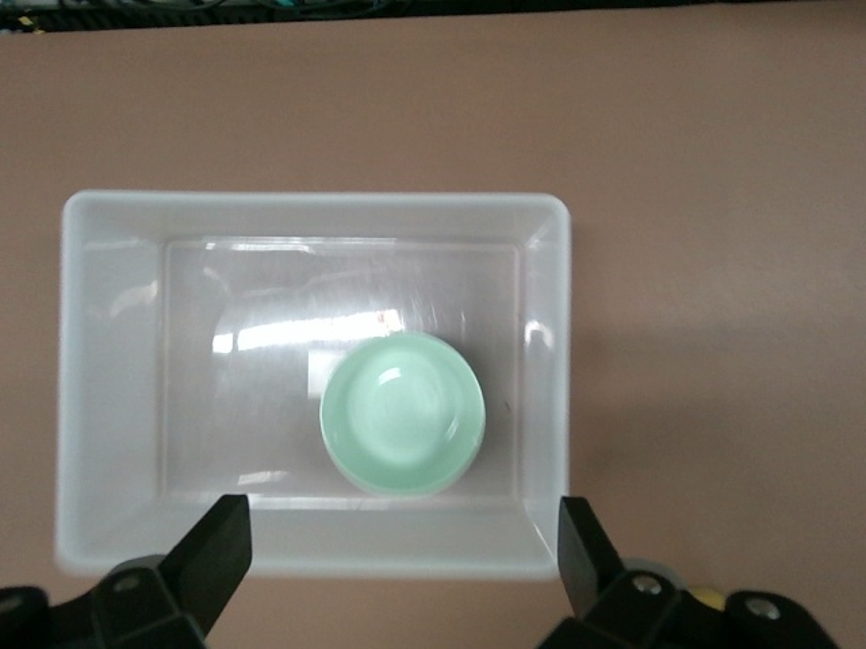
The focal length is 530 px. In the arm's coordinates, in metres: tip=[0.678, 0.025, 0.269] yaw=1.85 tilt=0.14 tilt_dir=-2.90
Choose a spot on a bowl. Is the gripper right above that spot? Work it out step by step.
Bowl: pixel (402, 414)
Where the gripper would land: (424, 423)
Gap right in the image ≈ -0.018 m
Gap up in the image ≈ 0.008 m
Image right, in the arm's axes = (cos(yaw), sin(yaw)) = (cos(1.85), sin(1.85)) = (-0.276, 0.961)
Image up, in the arm's axes = (-sin(yaw), cos(yaw)) = (-0.961, -0.276)
Move = gap right * image right + gap up * image up = -0.018 * (-0.276, 0.961) + 0.008 * (-0.961, -0.276) = (-0.003, -0.020) m
Goal = tip + move = (0.678, 0.025) + (-0.003, -0.020) = (0.675, 0.005) m
Length of the move = sqrt((-0.003)^2 + (-0.020)^2) = 0.02022 m
Lined up (within 0.02 m)? 0.02022 >= 0.02, so no
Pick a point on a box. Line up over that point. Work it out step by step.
Box: pixel (107, 391)
Where the gripper would land: (424, 423)
Gap right in the image ≈ -0.222 m
Gap up in the image ≈ 0.034 m
Image right, in the arm's axes = (cos(yaw), sin(yaw)) = (cos(1.85), sin(1.85)) = (-0.276, 0.961)
Image up, in the arm's axes = (-sin(yaw), cos(yaw)) = (-0.961, -0.276)
Move = gap right * image right + gap up * image up = -0.222 * (-0.276, 0.961) + 0.034 * (-0.961, -0.276) = (0.029, -0.223) m
Goal = tip + move = (0.678, 0.025) + (0.029, -0.223) = (0.707, -0.198) m
Length of the move = sqrt(0.029^2 + (-0.223)^2) = 0.225 m
Lined up before the move (within 0.02 m)? 0.225 >= 0.02, so no
